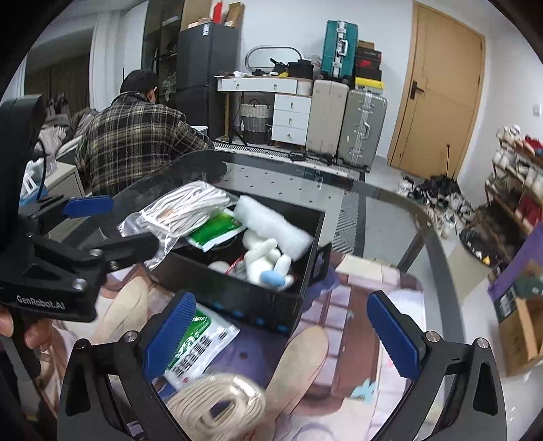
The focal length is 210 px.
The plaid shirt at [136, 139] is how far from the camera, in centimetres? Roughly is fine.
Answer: 57 cm
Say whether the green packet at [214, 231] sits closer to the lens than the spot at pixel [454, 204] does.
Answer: Yes
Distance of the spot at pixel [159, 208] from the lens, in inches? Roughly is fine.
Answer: 7 in
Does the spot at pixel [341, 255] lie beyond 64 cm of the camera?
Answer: No
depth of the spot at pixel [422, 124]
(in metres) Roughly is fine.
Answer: 1.61 m
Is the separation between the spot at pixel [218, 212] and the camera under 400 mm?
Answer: Yes
